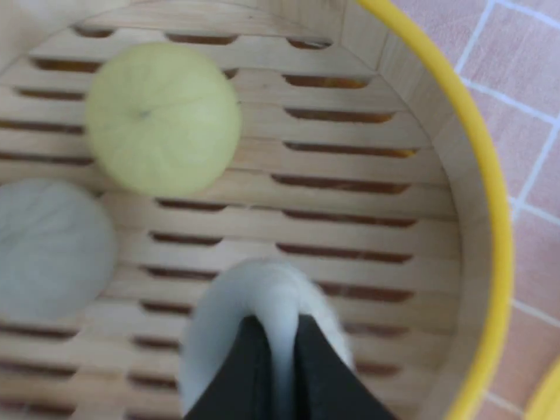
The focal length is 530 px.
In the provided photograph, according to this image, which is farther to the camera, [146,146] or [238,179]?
[238,179]

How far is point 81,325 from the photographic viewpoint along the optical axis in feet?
0.64

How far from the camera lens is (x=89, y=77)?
8.17 inches

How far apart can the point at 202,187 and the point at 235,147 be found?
0.02 m

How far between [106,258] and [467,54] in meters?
0.18

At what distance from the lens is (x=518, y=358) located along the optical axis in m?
0.21

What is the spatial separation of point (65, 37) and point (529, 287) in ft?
0.70

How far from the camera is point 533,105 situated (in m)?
0.24

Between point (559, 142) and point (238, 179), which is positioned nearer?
point (238, 179)

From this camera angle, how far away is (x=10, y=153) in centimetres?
20.2

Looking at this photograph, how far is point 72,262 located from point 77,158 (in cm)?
4.1

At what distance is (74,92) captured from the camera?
20.7cm

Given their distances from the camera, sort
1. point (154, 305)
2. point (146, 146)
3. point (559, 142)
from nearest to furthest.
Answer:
point (146, 146) < point (154, 305) < point (559, 142)

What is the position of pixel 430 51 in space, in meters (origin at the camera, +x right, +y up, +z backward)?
(0.052, 0.055, -0.188)

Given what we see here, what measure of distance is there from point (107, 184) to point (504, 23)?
185mm

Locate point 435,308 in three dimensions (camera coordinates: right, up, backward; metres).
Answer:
(0.056, -0.035, -0.193)

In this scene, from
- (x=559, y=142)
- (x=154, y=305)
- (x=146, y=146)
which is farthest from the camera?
(x=559, y=142)

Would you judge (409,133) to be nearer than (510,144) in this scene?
Yes

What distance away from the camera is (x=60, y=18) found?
20.5 centimetres

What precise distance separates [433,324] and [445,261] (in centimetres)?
2.3

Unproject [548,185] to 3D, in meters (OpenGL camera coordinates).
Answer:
(0.113, 0.010, -0.230)

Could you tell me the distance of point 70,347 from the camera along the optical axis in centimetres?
19.3

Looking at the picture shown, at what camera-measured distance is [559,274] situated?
8.69 inches
